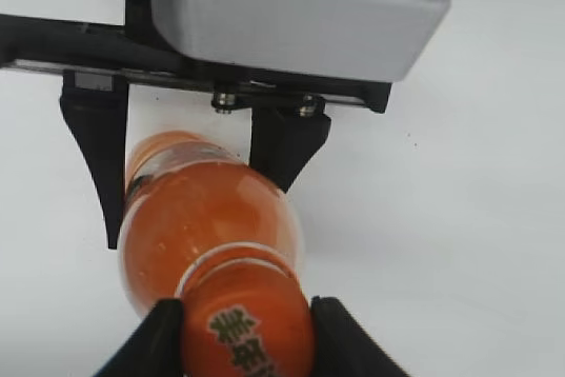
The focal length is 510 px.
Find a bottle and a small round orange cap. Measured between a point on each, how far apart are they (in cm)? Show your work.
Bottle: pixel (210, 232), depth: about 13.9 cm
Small round orange cap: pixel (247, 341), depth: about 10.6 cm
Gap across the image: about 2.5 cm
Depth gap = 13.9 - 10.6 = 3.3 cm
Distance = sqrt(gap across the image^2 + depth gap^2) = sqrt(2.5^2 + 3.3^2) = 4.1 cm
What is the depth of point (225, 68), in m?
0.178
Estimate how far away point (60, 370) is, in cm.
34.7
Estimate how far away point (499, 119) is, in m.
0.393
